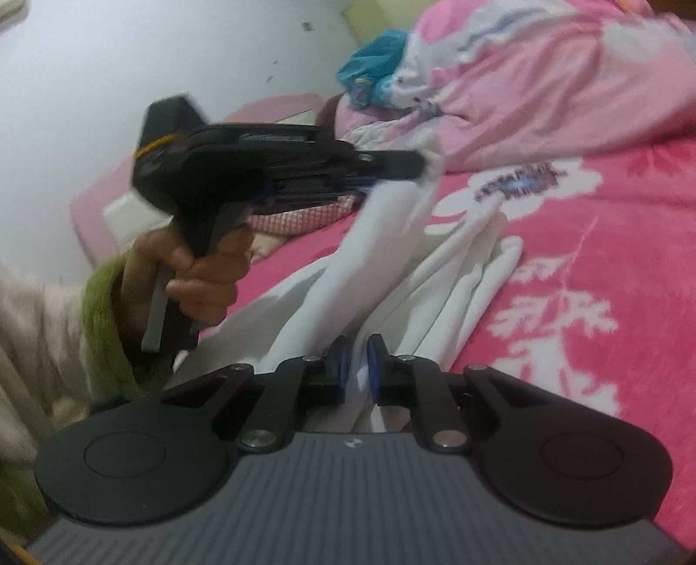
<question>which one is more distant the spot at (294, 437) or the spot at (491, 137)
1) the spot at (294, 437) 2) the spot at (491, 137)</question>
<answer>2</answer>
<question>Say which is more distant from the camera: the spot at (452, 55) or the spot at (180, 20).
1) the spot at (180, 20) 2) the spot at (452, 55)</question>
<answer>1</answer>
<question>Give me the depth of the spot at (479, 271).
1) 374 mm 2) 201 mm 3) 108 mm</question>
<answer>2</answer>
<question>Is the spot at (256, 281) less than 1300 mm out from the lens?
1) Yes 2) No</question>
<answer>1</answer>
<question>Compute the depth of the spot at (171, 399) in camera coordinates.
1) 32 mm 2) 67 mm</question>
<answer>2</answer>
